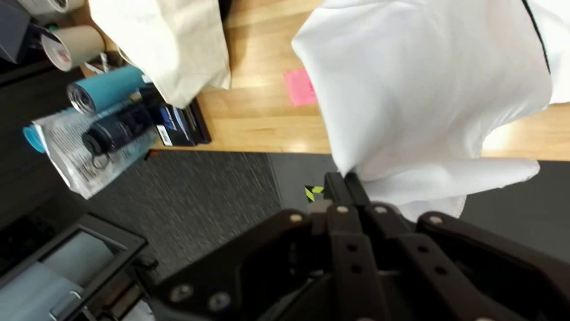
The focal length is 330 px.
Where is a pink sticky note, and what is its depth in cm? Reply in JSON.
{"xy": [297, 81], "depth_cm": 68.5}
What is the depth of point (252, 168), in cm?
209.3
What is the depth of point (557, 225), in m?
1.515
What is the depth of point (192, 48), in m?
0.629
